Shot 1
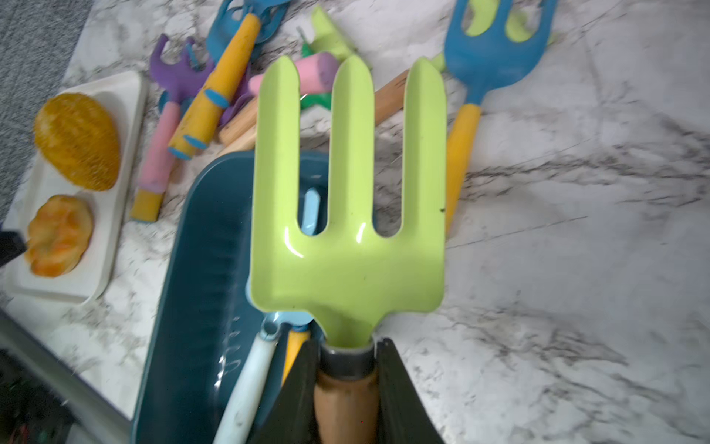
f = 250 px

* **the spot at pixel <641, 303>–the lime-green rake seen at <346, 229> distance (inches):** 8.1
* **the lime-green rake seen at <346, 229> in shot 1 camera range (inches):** 3.8
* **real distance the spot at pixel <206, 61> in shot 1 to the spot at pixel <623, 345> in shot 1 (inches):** 19.6
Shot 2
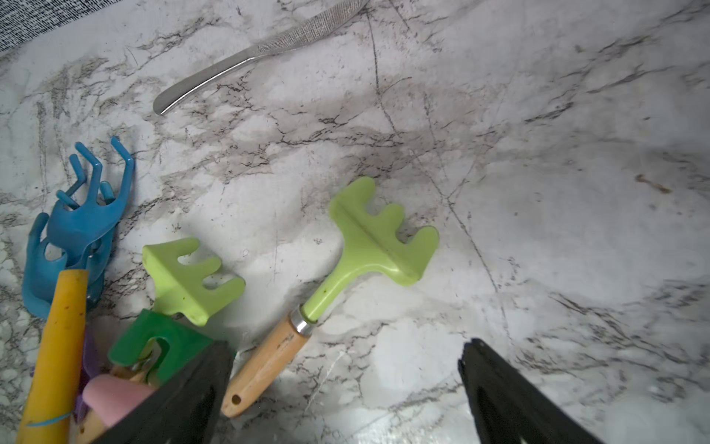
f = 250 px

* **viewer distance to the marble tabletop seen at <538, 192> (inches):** 6.5
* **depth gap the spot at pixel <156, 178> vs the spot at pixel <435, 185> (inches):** 2.2
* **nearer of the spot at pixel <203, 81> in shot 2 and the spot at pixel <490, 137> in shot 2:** spot at pixel <490, 137> in shot 2
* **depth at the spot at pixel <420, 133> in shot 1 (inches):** 4.2
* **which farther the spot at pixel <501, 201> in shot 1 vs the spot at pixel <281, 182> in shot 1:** spot at pixel <501, 201> in shot 1
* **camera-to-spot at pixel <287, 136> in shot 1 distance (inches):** 4.0
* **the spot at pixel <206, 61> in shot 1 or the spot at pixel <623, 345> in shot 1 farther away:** spot at pixel <206, 61> in shot 1
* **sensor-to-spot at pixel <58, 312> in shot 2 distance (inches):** 7.8
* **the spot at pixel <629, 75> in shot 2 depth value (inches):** 6.4
